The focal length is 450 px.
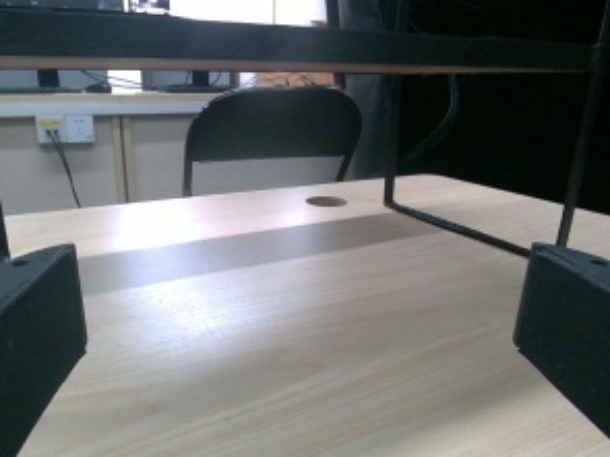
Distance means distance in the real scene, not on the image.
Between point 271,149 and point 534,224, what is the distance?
0.730 m

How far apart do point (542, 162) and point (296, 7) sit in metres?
1.361

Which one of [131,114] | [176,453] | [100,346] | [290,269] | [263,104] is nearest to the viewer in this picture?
[176,453]

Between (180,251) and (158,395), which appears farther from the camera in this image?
(180,251)

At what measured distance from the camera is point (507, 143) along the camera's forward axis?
4.622 ft

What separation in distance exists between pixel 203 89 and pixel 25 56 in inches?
66.78

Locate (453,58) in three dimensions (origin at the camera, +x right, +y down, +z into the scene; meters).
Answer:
(0.075, -0.087, 0.239)

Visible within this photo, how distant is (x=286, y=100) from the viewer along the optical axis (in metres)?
1.011

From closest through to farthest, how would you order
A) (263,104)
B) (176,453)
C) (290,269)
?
1. (176,453)
2. (290,269)
3. (263,104)

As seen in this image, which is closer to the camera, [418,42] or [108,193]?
[418,42]

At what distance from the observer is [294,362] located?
0.212m

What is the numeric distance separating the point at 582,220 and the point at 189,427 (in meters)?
0.477

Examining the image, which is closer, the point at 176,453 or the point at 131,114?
the point at 176,453

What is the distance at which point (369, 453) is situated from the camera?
161mm

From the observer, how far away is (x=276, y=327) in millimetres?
242

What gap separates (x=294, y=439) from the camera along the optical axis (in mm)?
165

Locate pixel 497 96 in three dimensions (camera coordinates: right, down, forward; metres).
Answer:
(0.568, -0.395, 1.411)

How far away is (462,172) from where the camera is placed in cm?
157.6

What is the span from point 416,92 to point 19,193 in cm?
142.1

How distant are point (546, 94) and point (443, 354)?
4.152 ft

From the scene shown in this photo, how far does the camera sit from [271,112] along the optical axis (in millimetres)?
1016

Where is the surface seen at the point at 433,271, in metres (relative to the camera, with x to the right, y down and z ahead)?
(0.089, 0.031, 0.328)

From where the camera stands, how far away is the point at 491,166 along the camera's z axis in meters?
1.475
